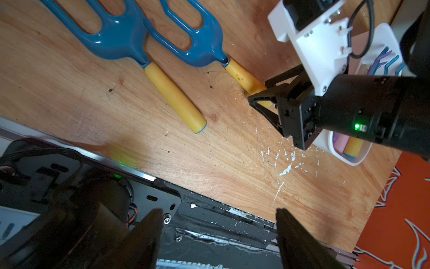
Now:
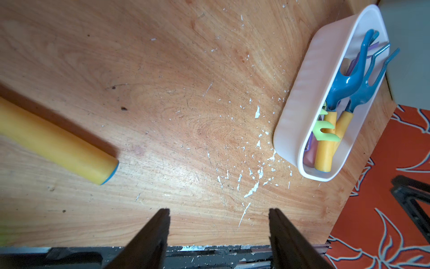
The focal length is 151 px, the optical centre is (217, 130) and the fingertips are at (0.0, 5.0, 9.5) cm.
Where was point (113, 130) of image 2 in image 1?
[203, 101]
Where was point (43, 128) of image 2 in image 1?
[177, 90]
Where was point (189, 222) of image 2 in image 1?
[238, 186]
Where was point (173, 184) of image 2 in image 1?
[231, 149]
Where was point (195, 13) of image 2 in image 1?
[257, 29]
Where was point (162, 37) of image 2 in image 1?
[238, 43]
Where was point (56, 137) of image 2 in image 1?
[182, 97]
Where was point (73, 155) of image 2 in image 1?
[188, 109]
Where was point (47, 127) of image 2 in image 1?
[178, 90]
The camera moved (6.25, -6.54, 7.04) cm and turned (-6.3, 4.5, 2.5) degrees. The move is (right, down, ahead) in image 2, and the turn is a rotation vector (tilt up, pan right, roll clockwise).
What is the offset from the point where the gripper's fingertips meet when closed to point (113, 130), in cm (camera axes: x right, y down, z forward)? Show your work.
In image 1: (203, 101)
Lens distortion: small
Corrected for the turn = (203, 101) rotated by (6.3, -4.5, -2.5) degrees = (189, 84)
Parallax in x = 189 - 113 = 76 px
Pixels from centre = 189 - 217 = -28 px
Depth = (focal length × move right - pixels from centre × move ahead) / parallax = (151 × 6.25 - (-28) × 7.04) / 76 = (943.75 - (-197.12)) / 76 = 1140.87 / 76 = 15.0 cm
Right of the camera = (x - centre x) × depth / focal length = (113 - 217) × 15.0 / 151 = -10.3 cm
Down from the camera = (y - centre y) × depth / focal length = (130 - 130) × 15.0 / 151 = 0.0 cm
Offset = (right, down, depth) - fingertips = (-10.3, 0.0, 15.0) - (0.0, 5.0, 9.5) = (-10.3, -5.0, 5.5) cm
Would the fingertips close on that exact spot? no
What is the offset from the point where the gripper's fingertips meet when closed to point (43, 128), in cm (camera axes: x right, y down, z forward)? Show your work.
In image 1: (177, 90)
Lens distortion: small
Corrected for the turn = (177, 90) rotated by (6.3, -4.5, -2.5) degrees = (160, 73)
Parallax in x = 160 - 43 = 117 px
Pixels from centre = 160 - 217 = -57 px
Depth = (focal length × move right - pixels from centre × move ahead) / parallax = (151 × 6.25 - (-57) × 7.04) / 117 = (943.75 - (-401.28)) / 117 = 1345.03 / 117 = 11.5 cm
Right of the camera = (x - centre x) × depth / focal length = (43 - 217) × 11.5 / 151 = -13.3 cm
Down from the camera = (y - centre y) × depth / focal length = (128 - 130) × 11.5 / 151 = -0.2 cm
Offset = (right, down, depth) - fingertips = (-13.3, -0.2, 11.5) - (0.0, 5.0, 9.5) = (-13.3, -5.2, 2.0) cm
Would the fingertips close on that exact spot? no
